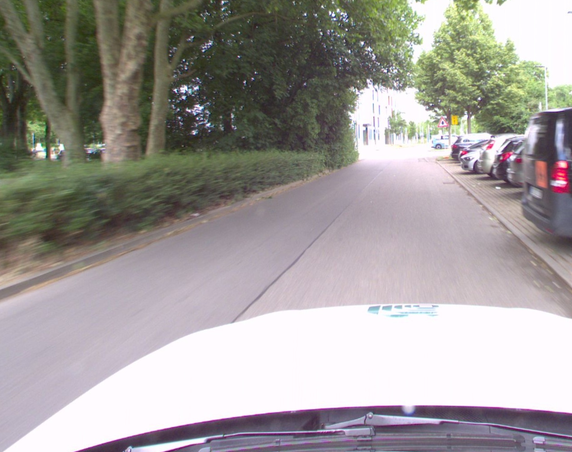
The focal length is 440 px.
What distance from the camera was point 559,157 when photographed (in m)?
4.49

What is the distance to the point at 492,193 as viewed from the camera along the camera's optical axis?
35.2 ft

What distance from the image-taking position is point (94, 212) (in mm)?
6839

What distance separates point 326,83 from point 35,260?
12685 millimetres

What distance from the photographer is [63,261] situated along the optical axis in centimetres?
635

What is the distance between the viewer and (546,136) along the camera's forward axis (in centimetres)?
471

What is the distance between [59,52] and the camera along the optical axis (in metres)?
16.3

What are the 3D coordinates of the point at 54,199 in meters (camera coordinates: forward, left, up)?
(6.25, 2.71, 0.40)

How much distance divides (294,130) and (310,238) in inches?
430

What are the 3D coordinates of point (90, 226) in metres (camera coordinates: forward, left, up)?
(6.90, 2.53, 0.08)

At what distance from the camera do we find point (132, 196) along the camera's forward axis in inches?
298

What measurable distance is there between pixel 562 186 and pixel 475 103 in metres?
28.4

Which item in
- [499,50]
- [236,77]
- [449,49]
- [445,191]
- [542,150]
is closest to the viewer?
[542,150]

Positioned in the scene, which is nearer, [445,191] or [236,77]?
[445,191]

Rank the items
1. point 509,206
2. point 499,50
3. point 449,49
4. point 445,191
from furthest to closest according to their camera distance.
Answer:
point 449,49 → point 499,50 → point 445,191 → point 509,206

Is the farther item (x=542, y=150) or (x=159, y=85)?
(x=159, y=85)

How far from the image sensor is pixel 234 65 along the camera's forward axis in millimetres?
14284

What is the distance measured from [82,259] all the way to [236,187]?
203 inches

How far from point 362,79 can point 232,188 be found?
32.6 ft

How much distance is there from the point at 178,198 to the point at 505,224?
5.88 meters

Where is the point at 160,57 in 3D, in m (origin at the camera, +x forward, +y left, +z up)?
(13.38, 3.58, 4.84)

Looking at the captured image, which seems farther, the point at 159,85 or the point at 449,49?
the point at 449,49

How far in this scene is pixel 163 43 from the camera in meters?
13.4
